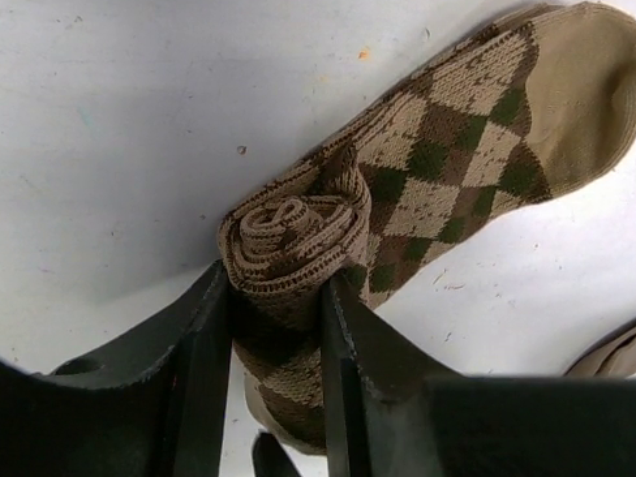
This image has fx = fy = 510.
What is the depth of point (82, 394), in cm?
4.4
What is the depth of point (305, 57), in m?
0.135
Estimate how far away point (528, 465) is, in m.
0.031
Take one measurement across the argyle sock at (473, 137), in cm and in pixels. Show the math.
True span ≈ 14.6 cm
Edges: (243, 364), (608, 6)
Apparent span = √((608 - 243)² + (364 - 6)²) = 511 px
